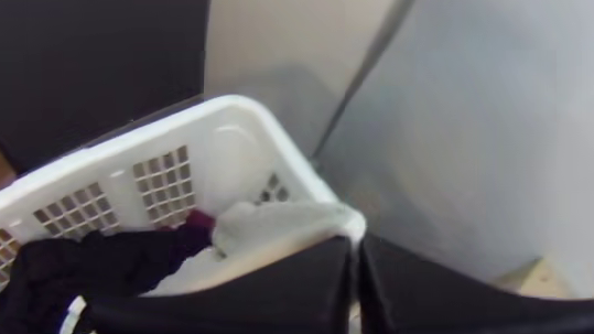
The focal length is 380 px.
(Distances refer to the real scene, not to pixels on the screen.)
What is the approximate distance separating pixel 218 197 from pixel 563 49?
0.511 meters

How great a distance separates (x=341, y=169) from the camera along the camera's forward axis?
0.774 m

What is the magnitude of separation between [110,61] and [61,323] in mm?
780

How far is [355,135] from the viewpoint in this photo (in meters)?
0.694

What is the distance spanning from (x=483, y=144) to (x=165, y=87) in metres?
1.018

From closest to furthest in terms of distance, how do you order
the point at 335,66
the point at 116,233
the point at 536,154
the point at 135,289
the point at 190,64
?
the point at 536,154, the point at 135,289, the point at 116,233, the point at 335,66, the point at 190,64

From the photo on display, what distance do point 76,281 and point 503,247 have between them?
1.972 ft

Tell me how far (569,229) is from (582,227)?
0.021m

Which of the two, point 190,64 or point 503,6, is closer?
point 503,6

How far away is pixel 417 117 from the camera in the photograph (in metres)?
0.553

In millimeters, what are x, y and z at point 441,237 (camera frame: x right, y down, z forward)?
(241, 123, 605)

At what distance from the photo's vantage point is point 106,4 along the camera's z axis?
2.637ft

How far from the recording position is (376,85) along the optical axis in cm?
60.0

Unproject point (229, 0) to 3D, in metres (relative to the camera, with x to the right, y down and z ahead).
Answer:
(-0.183, -0.421, 0.902)

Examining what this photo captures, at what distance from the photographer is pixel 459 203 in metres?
0.545

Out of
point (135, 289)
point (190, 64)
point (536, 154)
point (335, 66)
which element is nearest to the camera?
point (536, 154)

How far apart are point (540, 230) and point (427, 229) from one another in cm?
21.7

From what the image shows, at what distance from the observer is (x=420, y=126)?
21.78 inches

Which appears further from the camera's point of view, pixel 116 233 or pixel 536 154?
pixel 116 233

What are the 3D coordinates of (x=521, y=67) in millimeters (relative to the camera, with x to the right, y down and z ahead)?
(259, -115, 376)

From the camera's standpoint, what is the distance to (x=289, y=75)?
0.801m

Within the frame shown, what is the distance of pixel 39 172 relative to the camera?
0.367 metres

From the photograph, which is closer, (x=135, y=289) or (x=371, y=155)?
(x=135, y=289)
